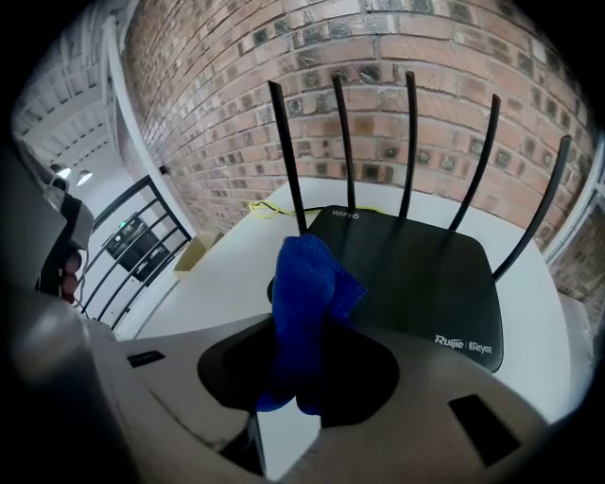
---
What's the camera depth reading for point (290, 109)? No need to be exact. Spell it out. twelve inches
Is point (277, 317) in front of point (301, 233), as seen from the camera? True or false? true
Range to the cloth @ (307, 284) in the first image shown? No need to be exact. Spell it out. three inches
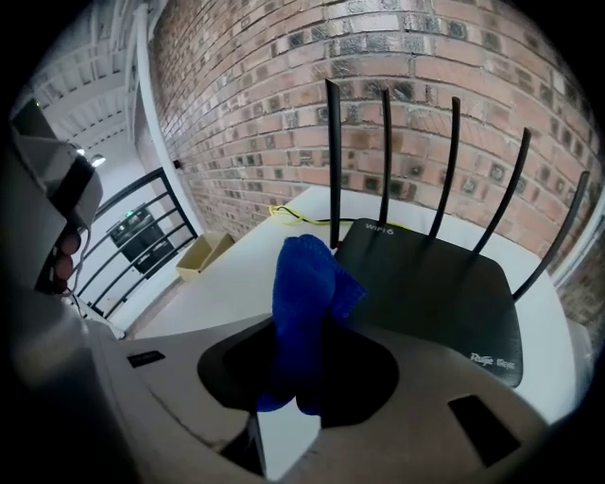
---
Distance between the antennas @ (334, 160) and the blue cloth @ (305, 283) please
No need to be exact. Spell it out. five inches
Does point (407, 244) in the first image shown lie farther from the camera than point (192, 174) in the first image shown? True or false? false
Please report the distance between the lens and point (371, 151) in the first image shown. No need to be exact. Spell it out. twelve inches
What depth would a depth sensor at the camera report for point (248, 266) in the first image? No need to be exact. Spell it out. nine inches
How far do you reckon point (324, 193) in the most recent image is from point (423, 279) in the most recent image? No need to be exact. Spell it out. fourteen inches
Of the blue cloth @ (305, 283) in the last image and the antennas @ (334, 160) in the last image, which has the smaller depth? the blue cloth
